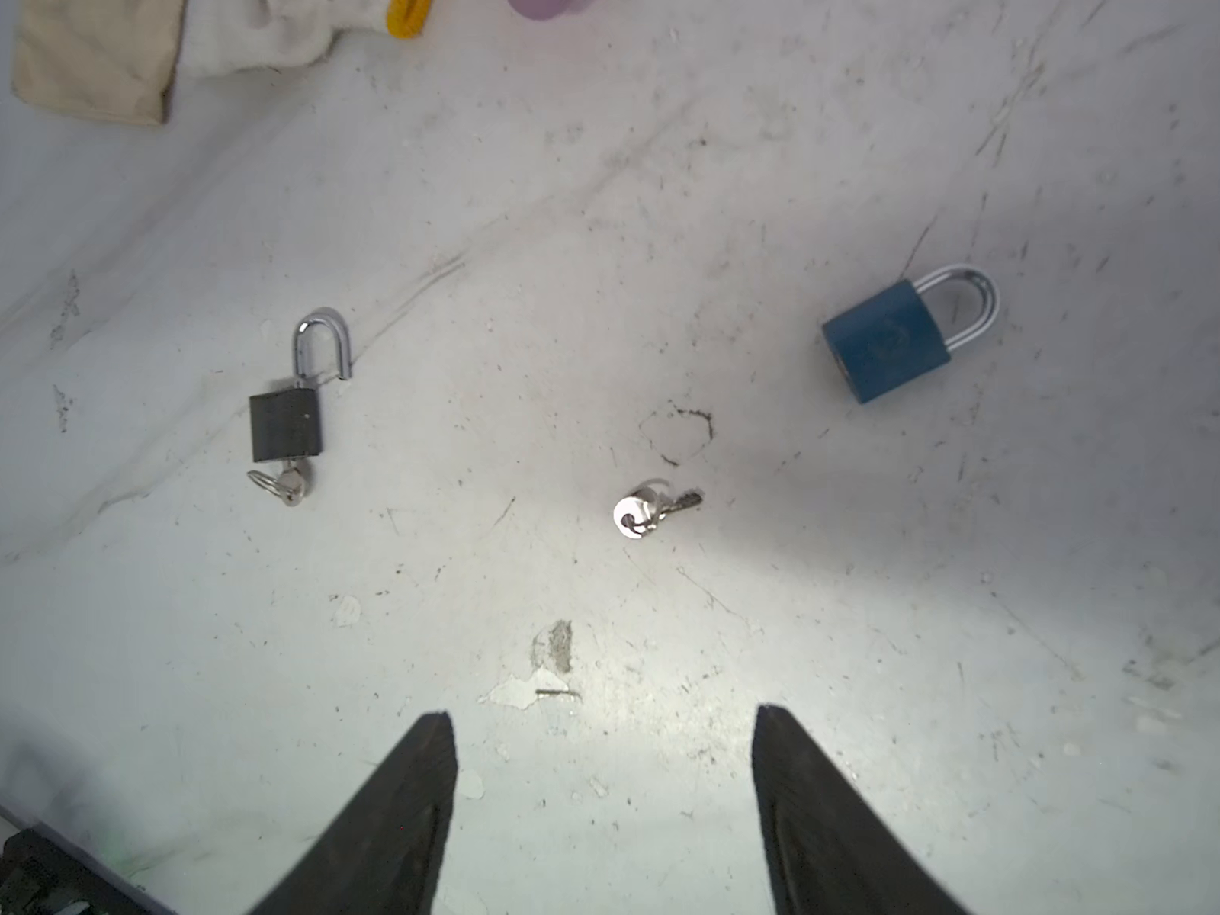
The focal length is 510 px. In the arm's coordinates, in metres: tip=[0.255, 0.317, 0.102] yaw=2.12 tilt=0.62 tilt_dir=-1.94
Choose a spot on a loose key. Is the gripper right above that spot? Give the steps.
Loose key: pixel (641, 512)
Spot straight below the gripper: (693, 608)
Offset right in the picture: about -0.018 m
Offset up in the picture: about 0.030 m
Picture right, in the arm's axes = (cos(yaw), sin(yaw)) = (cos(2.12), sin(2.12)) = (-0.522, 0.853)
Picture up, in the arm's axes = (-sin(yaw), cos(yaw)) = (-0.853, -0.522)
Move = offset right * picture right + offset up * picture up = -0.018 * (-0.522, 0.853) + 0.030 * (-0.853, -0.522) = (-0.016, -0.031) m
Target = tip + move = (0.255, 0.317) + (-0.016, -0.031) = (0.239, 0.286) m
Length of the move = sqrt((-0.016)^2 + (-0.031)^2) = 0.035 m
Lined up (within 0.02 m)? 0.035 >= 0.02, so no
